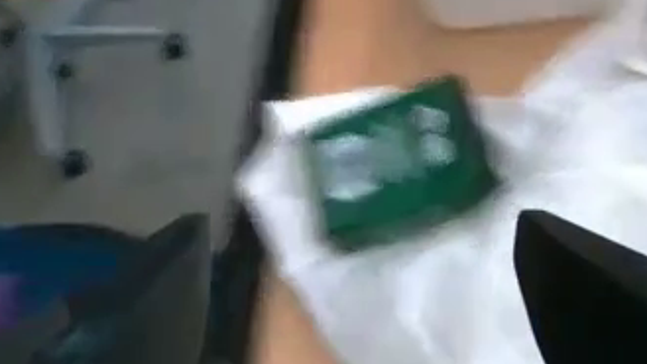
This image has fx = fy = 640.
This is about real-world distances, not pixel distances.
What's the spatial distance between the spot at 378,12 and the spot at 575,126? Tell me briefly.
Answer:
approx 0.5 ft
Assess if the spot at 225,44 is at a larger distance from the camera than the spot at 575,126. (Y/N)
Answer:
Y
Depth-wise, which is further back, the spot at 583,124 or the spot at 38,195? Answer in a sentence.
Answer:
That would be the spot at 38,195.
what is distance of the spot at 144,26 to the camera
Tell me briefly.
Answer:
Looks like 5.7 ft.
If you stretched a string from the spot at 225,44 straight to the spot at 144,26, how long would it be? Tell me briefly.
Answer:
Best guess: 1.0 ft.
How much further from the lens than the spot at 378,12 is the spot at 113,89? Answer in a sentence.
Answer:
The spot at 113,89 is farther by 4.1 ft.
